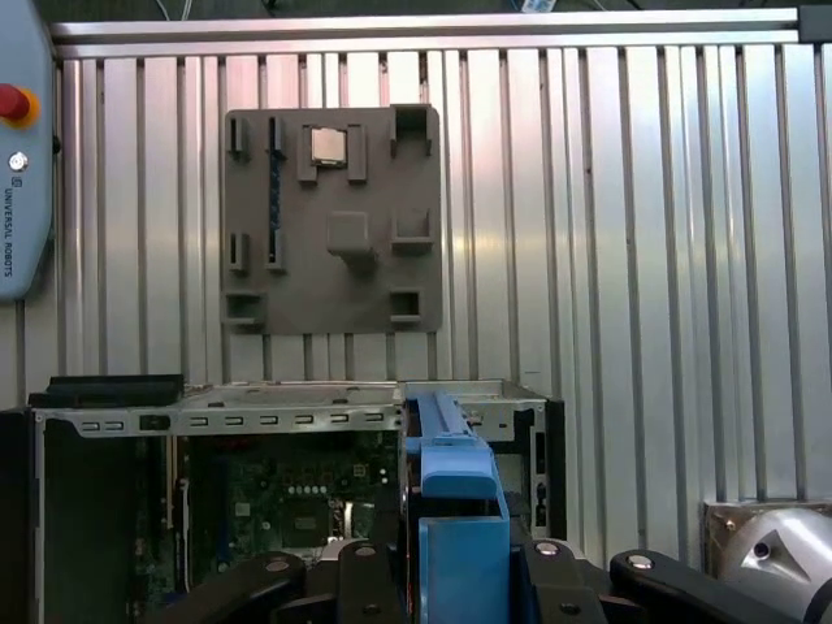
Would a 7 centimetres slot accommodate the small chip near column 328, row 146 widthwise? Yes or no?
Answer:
yes
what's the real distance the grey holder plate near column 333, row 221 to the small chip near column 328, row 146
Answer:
approx 16.5 centimetres
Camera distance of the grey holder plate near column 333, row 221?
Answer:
It's roughly 35.6 centimetres from the lens.
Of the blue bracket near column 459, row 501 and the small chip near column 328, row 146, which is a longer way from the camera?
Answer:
That would be the small chip.
